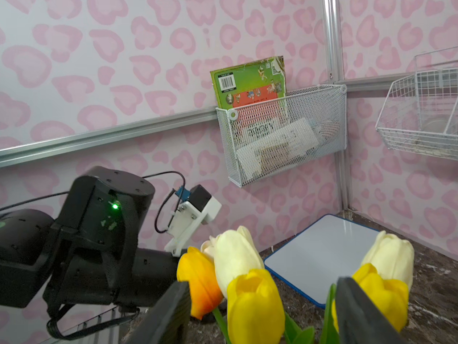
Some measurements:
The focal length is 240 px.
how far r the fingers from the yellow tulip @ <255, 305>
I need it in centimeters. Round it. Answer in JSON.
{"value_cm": 4}
